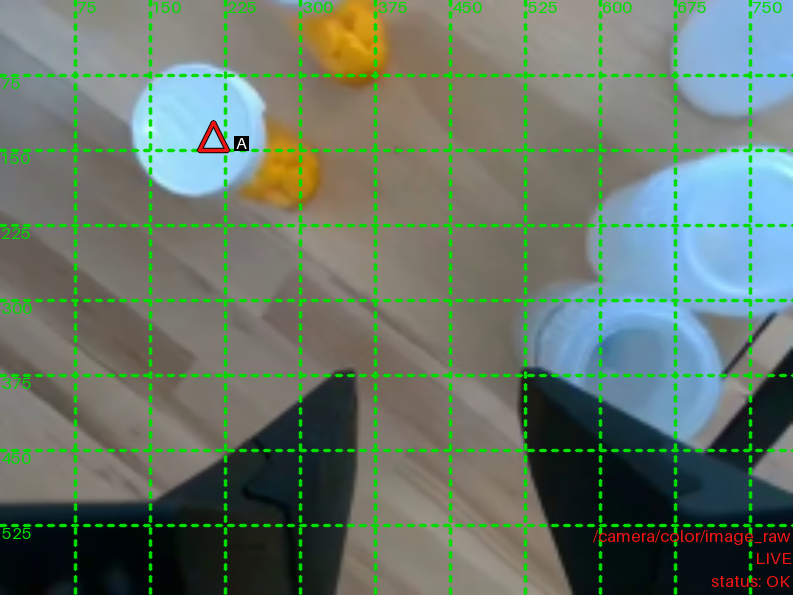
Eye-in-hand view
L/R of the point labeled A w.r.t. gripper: left
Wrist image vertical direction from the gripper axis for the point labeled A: up
